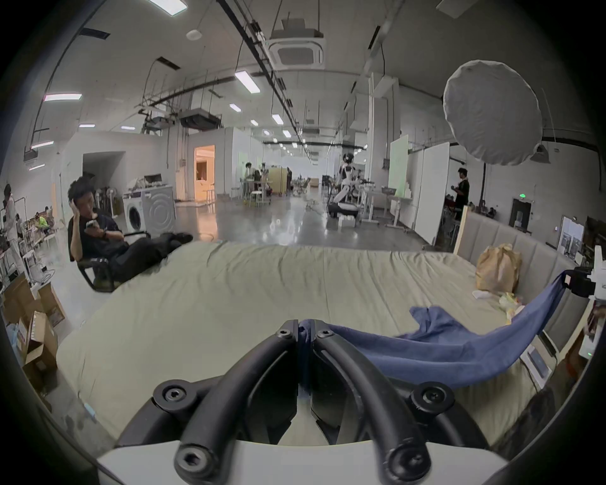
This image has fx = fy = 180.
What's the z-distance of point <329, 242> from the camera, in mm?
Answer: Approx. 2720 millimetres.
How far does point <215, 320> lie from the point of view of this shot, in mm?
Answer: Approx. 486 millimetres.
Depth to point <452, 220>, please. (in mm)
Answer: Approx. 2981 millimetres.
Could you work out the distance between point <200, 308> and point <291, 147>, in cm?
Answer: Approx. 743.9 centimetres.
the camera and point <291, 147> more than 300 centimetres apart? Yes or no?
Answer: Yes.
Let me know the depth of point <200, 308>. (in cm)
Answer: Approx. 52.6 centimetres.
